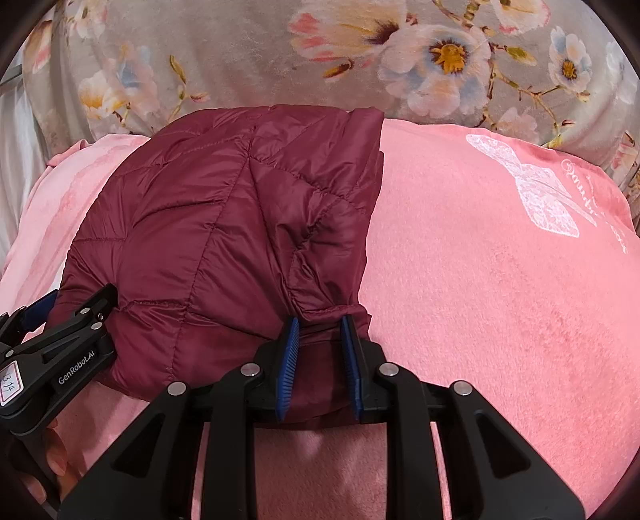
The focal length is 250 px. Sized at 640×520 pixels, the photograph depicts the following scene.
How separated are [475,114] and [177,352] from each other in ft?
1.80

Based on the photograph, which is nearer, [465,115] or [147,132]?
[465,115]

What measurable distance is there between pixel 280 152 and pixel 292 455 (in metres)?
0.17

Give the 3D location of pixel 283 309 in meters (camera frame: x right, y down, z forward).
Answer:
(-0.017, 0.024, 0.118)

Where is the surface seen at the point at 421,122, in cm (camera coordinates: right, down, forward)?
(19.2, -25.9, 38.6)

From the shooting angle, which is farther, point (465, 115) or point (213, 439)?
point (465, 115)

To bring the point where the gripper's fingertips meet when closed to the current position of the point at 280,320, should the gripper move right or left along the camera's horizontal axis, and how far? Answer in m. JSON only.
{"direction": "left", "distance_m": 0.021}

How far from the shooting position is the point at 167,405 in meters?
0.05

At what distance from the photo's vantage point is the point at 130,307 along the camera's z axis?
0.317 ft

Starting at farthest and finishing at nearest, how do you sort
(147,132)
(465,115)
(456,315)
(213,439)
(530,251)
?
(147,132)
(465,115)
(530,251)
(456,315)
(213,439)

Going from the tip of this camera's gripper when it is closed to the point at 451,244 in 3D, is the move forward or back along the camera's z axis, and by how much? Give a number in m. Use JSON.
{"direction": "forward", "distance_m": 0.052}

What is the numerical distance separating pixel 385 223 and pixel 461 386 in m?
0.16

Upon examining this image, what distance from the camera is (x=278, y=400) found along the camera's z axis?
65mm

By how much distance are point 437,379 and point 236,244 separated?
0.12 metres

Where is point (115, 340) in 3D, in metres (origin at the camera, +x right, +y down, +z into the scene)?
(-0.110, 0.044, 0.093)

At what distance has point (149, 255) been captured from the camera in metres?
0.11

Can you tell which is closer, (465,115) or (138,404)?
(138,404)

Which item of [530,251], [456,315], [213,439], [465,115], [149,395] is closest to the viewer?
[213,439]

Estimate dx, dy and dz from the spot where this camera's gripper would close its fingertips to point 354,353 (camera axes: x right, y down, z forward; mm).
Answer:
(12, -1, -43)

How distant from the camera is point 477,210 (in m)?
0.21

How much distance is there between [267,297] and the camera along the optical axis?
0.12 metres

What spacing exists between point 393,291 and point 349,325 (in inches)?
2.37

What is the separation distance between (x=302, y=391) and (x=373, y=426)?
4.0 cm

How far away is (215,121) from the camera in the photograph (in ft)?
0.62

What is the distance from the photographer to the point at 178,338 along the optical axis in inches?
3.70

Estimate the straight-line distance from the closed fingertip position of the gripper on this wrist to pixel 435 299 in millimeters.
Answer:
78

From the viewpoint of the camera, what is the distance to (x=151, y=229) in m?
0.12
